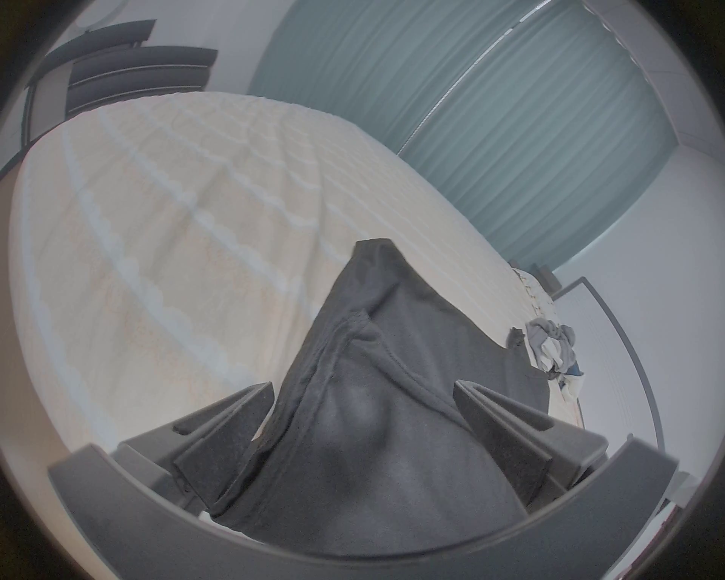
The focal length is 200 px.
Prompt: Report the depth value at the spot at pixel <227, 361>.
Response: about 0.101 meters

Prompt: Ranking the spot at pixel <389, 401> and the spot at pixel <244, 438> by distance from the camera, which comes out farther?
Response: the spot at pixel <389, 401>

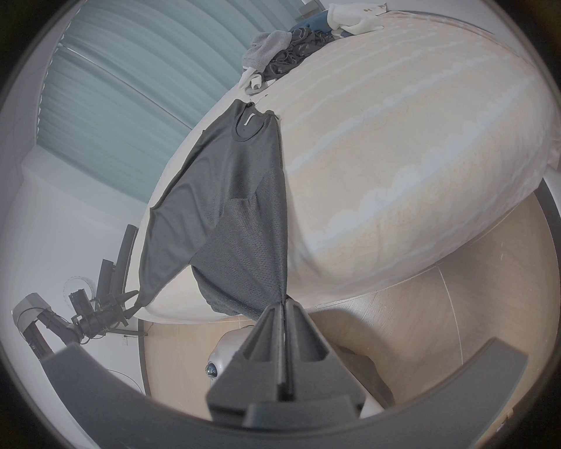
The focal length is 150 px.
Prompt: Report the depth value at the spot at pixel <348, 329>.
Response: about 0.384 meters

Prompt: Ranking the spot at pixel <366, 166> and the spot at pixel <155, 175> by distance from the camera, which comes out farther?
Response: the spot at pixel <155, 175>

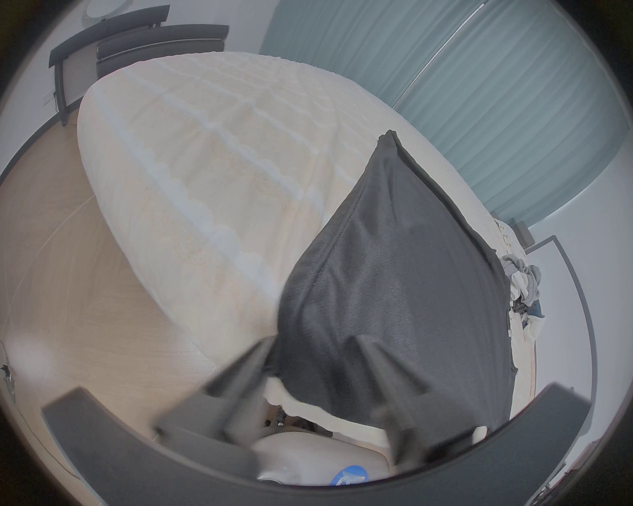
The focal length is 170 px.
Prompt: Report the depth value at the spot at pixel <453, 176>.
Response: about 0.631 meters

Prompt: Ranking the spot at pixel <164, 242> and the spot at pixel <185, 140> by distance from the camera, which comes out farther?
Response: the spot at pixel <185, 140>

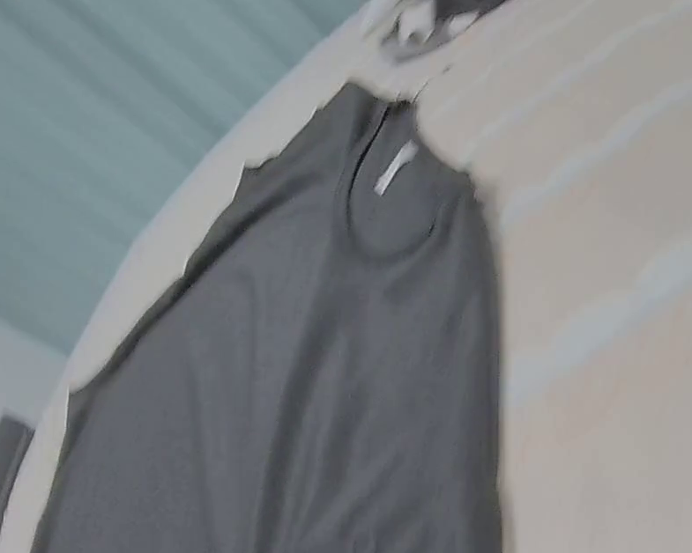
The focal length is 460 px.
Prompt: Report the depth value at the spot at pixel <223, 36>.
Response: about 1.580 meters

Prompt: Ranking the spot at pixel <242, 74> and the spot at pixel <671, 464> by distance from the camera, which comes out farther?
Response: the spot at pixel <242, 74>

